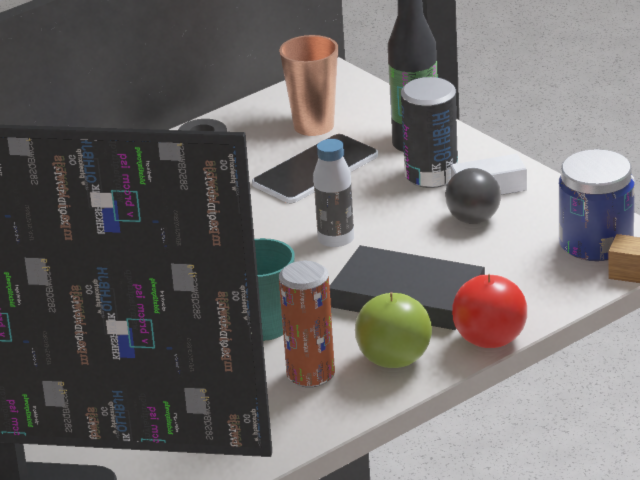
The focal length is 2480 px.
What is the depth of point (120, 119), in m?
3.13
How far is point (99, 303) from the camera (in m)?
2.35
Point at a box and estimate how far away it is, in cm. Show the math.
Pixel: (402, 278)
Edge pixels: (337, 275), (455, 295)
Size in the image = √((455 − 337)² + (295 − 275)²) = 120 px
Real size ≈ 14.2 cm
Distance from the camera = focal length × real size ÷ size in the image = 2480 × 14.2 ÷ 120 = 293.5 cm
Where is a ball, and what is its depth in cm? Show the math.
Pixel: (473, 195)
Edge pixels: (445, 196), (500, 196)
Size in the image = 500 − 445 = 55 px
Real size ≈ 6.5 cm
Distance from the camera = focal length × real size ÷ size in the image = 2480 × 6.5 ÷ 55 = 293.1 cm
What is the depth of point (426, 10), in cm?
395.1
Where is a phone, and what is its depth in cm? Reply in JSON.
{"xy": [300, 168], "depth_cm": 307.0}
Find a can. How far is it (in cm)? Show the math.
Pixel: (429, 131)
Edge pixels: (427, 77), (432, 187)
Size in the image = √((432 − 427)² + (187 − 77)²) = 110 px
Real size ≈ 13.4 cm
Distance from the camera = focal length × real size ÷ size in the image = 2480 × 13.4 ÷ 110 = 302.1 cm
